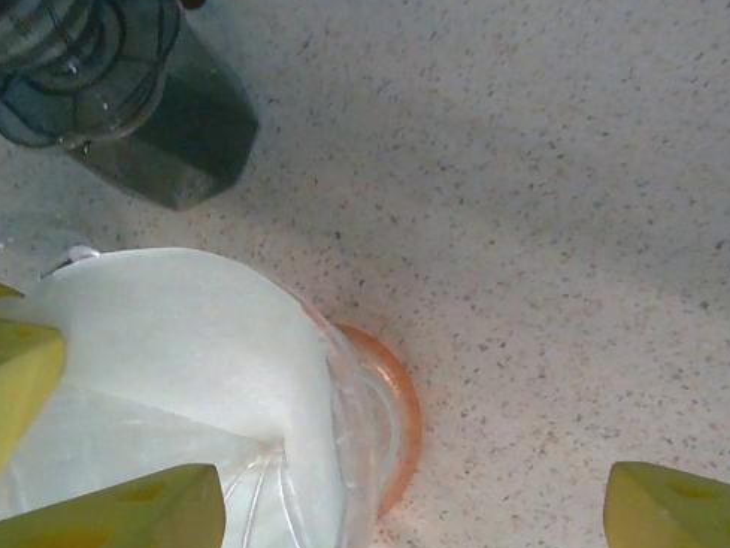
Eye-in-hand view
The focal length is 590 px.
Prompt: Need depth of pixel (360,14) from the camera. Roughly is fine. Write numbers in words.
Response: Thirty-four centimetres

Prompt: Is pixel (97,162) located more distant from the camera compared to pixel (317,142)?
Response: No

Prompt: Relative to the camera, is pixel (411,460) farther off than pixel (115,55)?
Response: Yes

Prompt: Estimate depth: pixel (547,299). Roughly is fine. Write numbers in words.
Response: Twenty-nine centimetres

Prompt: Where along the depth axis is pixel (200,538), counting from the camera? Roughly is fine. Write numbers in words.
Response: Nine centimetres

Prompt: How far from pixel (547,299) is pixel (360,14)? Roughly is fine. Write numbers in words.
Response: Twenty centimetres

